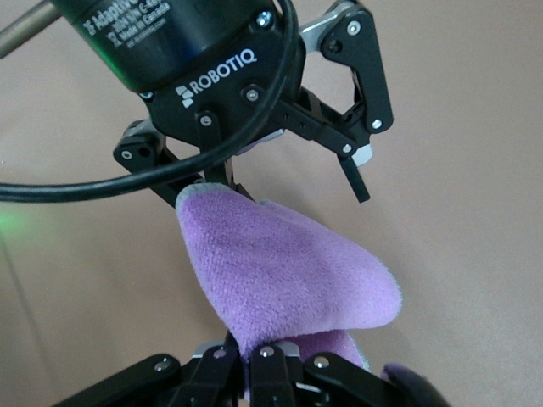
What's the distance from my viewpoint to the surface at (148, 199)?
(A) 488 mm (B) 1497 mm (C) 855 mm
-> A
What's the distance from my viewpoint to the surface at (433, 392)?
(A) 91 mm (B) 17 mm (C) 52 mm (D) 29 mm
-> A
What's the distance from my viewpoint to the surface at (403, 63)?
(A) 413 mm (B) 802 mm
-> A
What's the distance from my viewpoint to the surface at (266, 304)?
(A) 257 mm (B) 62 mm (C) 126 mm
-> C
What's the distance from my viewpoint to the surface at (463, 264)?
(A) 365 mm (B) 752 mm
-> A
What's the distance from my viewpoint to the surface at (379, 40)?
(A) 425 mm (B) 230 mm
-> A
